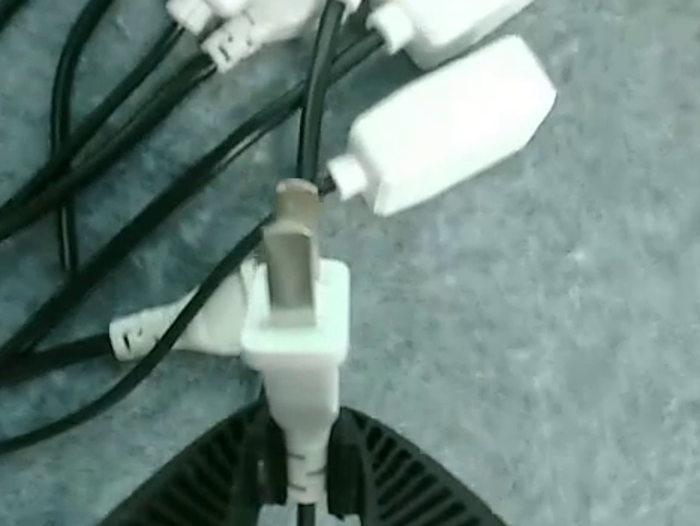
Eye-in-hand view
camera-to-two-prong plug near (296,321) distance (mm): 88
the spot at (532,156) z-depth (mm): 188
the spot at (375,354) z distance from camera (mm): 173
